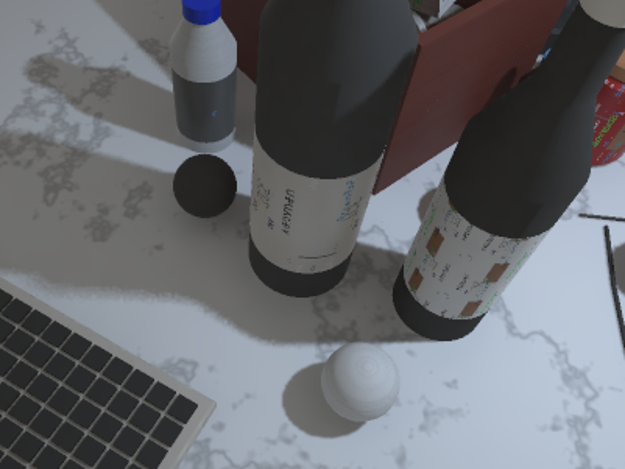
Depth comparison of the bottle at 328,95 and the ball at 360,382: the farther is the ball.
In this photo, of point 522,183 and point 457,64, the one closer to the camera is point 522,183.
Going straight from the ball at 360,382 to the bottle at 328,95 covers 19.8 centimetres.
